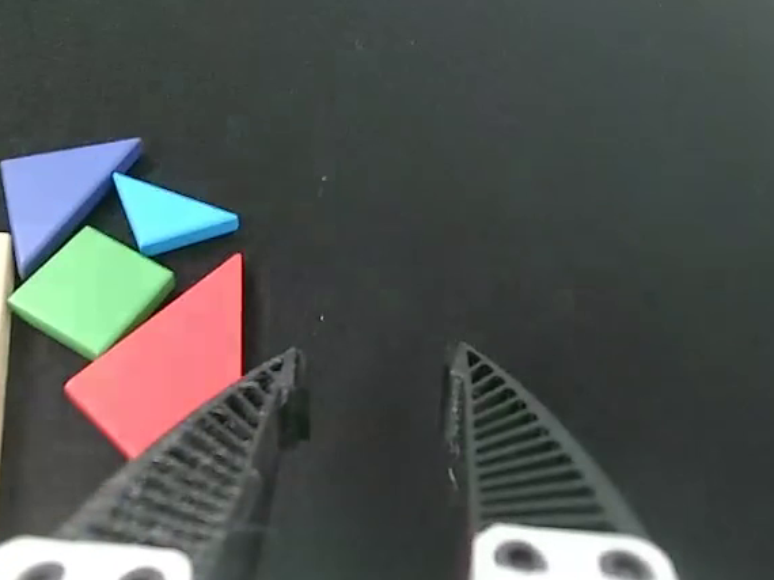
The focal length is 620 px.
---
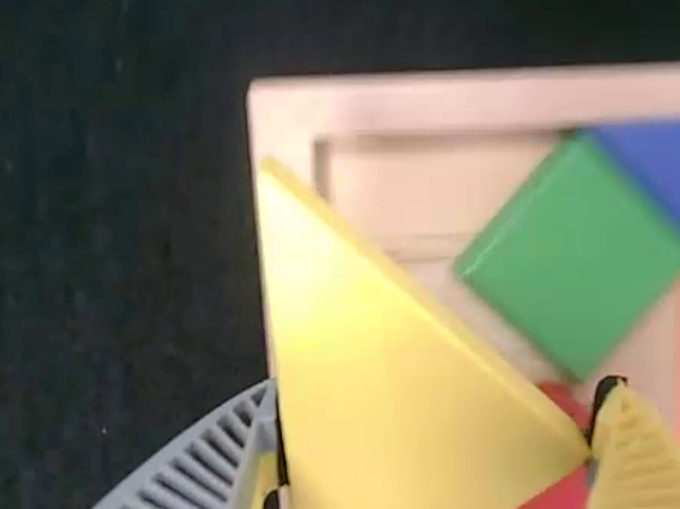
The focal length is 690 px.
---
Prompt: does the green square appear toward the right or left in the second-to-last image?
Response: left

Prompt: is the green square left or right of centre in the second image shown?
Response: right

